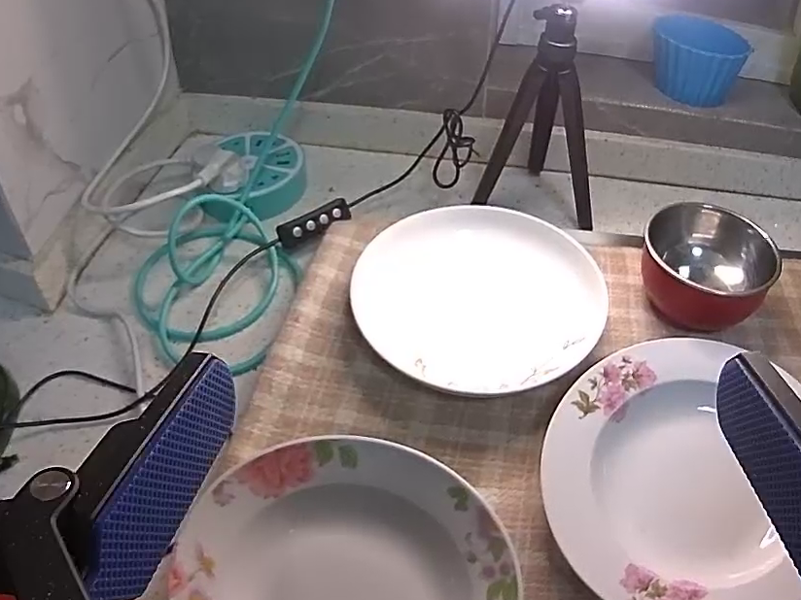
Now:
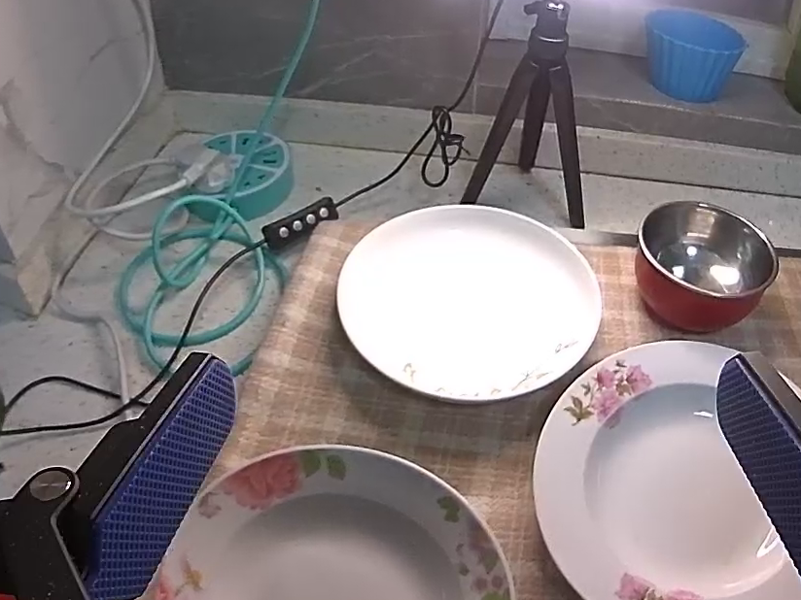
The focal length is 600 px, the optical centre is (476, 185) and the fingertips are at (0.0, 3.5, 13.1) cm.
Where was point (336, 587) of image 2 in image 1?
[346, 575]
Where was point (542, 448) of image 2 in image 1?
[549, 441]
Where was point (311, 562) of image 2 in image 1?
[322, 550]
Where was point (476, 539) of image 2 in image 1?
[485, 528]
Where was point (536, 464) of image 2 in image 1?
[543, 457]
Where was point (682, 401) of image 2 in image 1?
[687, 397]
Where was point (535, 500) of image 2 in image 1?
[542, 491]
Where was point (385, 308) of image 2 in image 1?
[397, 304]
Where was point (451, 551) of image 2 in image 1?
[460, 540]
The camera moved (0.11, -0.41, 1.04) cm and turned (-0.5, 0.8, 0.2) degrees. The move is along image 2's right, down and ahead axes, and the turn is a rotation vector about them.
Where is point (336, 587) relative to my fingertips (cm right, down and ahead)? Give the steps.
Match in image 1: (346, 575)
Lens distortion: too large to triangulate
Depth ≈ 24.7 cm
Right of the camera ≈ -7.1 cm
Down from the camera ≈ 20.4 cm
From the fingertips = (right, down, depth) − fingertips = (-7.1, 20.4, 24.7) − (0.0, 3.5, 13.1) = (-7.1, 16.9, 11.6) cm
Between the fingers? no
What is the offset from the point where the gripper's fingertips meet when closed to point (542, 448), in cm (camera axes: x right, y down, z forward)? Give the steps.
Match in image 1: (549, 441)
Lens distortion: too large to triangulate
Depth ≈ 29.6 cm
Right of the camera ≈ 3.5 cm
Down from the camera ≈ 14.0 cm
From the fingertips = (right, down, depth) − fingertips = (3.5, 14.0, 29.6) − (0.0, 3.5, 13.1) = (3.5, 10.5, 16.5) cm
Between the fingers? no
